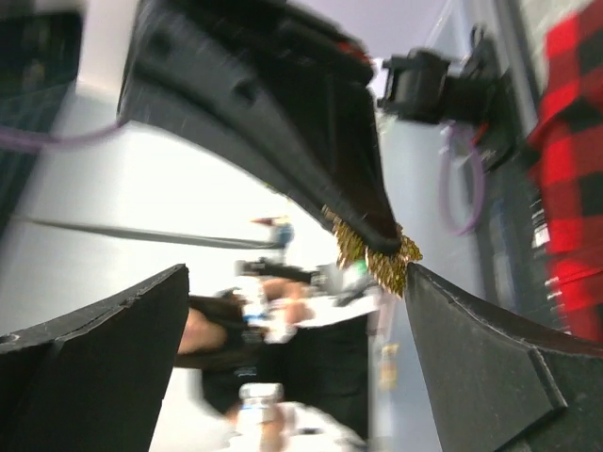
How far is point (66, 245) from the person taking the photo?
2.611m

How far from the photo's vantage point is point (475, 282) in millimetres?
483

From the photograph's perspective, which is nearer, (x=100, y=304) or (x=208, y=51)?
(x=100, y=304)

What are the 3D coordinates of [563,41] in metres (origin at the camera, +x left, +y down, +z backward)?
(-0.265, -0.189, -0.381)

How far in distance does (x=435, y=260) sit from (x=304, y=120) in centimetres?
51.5

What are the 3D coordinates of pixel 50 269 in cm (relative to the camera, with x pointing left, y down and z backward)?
(180.1, 31.9, -255.5)

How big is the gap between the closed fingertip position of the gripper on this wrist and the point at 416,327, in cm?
5.1

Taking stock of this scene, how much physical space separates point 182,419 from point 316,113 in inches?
89.43

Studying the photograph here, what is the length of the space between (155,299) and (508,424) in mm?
98

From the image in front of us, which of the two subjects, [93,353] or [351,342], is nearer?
[93,353]

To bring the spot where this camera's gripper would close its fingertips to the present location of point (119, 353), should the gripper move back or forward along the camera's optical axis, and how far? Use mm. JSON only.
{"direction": "back", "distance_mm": 56}

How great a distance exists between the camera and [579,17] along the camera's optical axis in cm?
36.7

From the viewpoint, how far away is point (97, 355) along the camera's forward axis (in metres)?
0.084

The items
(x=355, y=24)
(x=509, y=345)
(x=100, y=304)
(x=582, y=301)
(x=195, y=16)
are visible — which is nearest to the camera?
(x=509, y=345)

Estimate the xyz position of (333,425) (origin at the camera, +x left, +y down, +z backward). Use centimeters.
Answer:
(-7.6, 63.4, -116.0)

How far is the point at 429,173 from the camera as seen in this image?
671mm

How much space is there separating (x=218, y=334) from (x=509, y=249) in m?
0.891

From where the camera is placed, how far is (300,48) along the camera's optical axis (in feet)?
0.492

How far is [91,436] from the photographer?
0.083 m

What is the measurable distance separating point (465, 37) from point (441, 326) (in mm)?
635

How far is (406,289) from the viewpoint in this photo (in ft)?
0.472

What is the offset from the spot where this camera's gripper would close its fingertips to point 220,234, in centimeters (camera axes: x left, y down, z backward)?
(59.9, 5.0, -240.0)

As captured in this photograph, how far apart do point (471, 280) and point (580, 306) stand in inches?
7.30

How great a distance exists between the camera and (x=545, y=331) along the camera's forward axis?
0.258 feet

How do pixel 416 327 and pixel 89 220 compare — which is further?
pixel 89 220

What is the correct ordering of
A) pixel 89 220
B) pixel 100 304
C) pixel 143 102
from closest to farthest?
1. pixel 100 304
2. pixel 143 102
3. pixel 89 220

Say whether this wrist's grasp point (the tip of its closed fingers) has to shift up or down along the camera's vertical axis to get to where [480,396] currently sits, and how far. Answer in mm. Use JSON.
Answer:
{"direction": "down", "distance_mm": 20}
